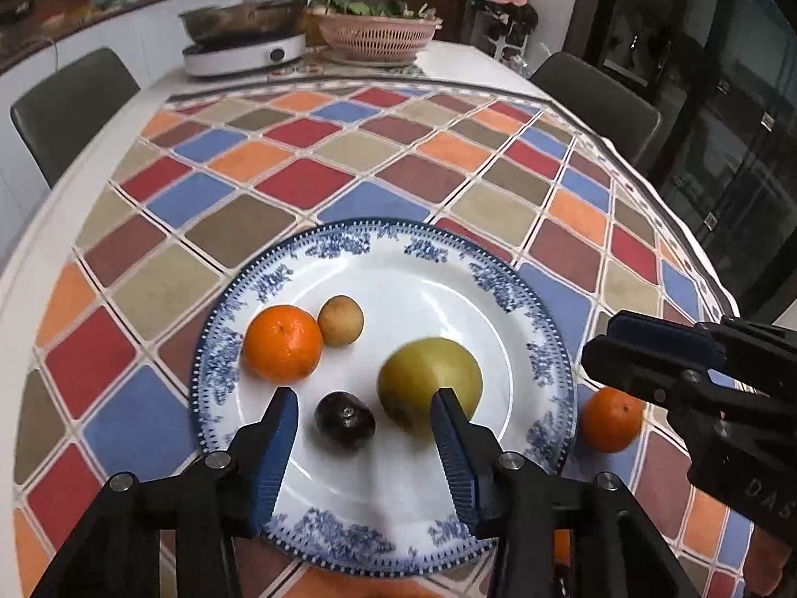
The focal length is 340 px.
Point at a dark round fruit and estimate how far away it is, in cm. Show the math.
Position in the image: (345, 419)
Edges: (319, 401), (371, 436)
Span in pixels = √((371 - 319)² + (436 - 401)²) = 63 px
Actual span ≈ 2.9 cm
Depth = focal length · actual span / span in pixels = 340 · 2.9 / 63 = 15.7 cm
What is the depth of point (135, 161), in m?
0.314
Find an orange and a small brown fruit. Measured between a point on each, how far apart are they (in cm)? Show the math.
Orange: pixel (283, 339), depth ≈ 16.0 cm
Small brown fruit: pixel (341, 319), depth ≈ 17.6 cm
Gap across the image ≈ 2.8 cm
Depth gap = 17.6 - 16.0 = 1.6 cm
Total distance = √(gap across the image² + depth gap²) = √(2.8² + 1.6²) = 3.2 cm
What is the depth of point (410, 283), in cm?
22.1
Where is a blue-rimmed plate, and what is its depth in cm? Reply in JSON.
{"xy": [375, 510], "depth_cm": 14.1}
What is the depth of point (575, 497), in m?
0.065
